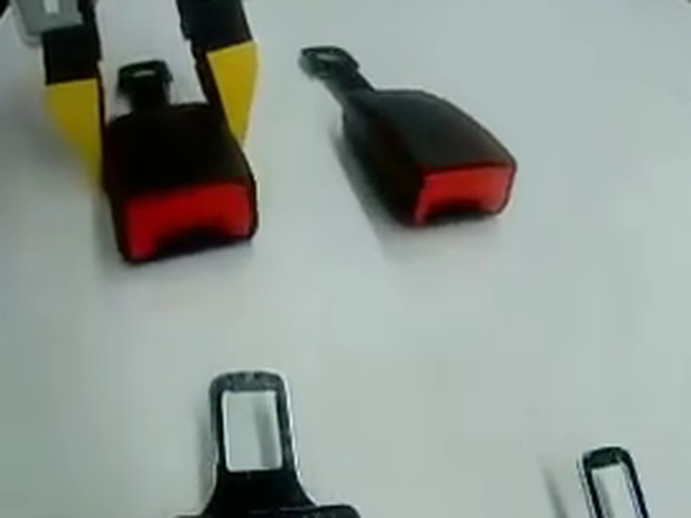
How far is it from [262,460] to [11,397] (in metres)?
0.084

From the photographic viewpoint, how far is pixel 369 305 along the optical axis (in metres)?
0.192

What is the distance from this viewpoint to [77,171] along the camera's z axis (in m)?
0.224

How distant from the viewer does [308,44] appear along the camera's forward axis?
33.3cm

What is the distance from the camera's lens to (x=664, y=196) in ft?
0.996

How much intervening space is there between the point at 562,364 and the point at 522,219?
0.081 metres

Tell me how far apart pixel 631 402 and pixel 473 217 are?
105mm

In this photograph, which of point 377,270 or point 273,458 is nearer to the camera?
point 273,458

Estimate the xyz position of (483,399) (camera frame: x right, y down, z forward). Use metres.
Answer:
(0.047, 0.045, 0.172)

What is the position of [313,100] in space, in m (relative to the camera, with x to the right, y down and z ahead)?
(-0.015, -0.089, 0.290)

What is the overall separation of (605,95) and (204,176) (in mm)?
319

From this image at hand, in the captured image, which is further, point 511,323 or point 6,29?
point 6,29

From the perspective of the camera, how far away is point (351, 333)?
18.2 cm

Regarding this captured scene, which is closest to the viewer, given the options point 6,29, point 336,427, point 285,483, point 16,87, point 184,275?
point 285,483

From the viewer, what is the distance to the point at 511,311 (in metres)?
0.204

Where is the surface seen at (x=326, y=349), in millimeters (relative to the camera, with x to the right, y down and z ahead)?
(-6, 30, 175)

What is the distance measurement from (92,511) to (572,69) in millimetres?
415

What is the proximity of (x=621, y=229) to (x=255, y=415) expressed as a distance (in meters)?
0.220

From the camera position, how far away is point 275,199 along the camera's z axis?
8.89 inches

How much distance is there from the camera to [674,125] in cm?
36.2

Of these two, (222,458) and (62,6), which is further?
(62,6)

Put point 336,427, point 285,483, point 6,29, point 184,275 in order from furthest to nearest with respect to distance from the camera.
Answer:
1. point 6,29
2. point 184,275
3. point 336,427
4. point 285,483

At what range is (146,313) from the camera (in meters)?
0.173
